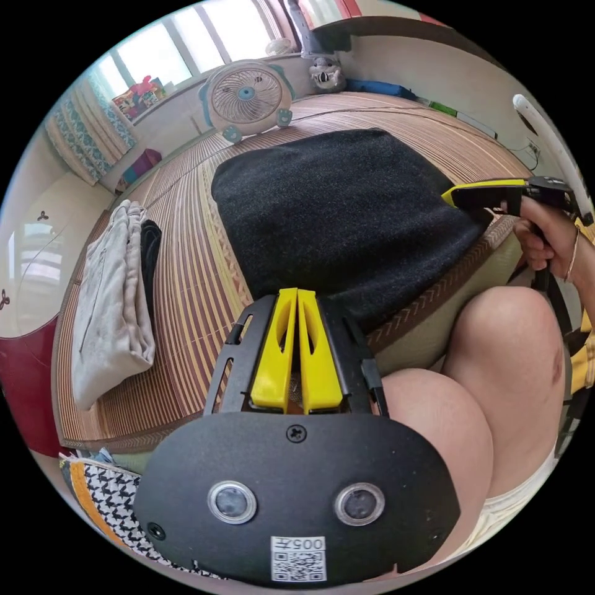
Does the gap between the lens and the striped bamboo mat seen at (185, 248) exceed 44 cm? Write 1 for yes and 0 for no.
0
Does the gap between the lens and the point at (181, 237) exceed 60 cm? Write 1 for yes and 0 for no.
0
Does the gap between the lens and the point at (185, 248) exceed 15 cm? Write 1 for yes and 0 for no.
1
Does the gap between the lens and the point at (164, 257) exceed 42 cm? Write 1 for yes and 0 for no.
0
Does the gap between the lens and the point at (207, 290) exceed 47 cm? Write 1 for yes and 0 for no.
0
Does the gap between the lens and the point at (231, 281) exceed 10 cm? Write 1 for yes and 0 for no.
1
